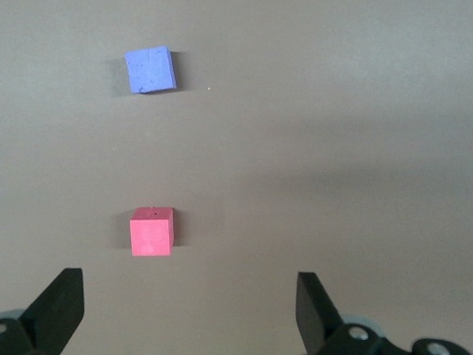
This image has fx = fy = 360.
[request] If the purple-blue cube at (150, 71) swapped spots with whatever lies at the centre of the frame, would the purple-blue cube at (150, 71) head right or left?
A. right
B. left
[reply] A
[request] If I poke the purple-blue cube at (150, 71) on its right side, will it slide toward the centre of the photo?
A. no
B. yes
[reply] A
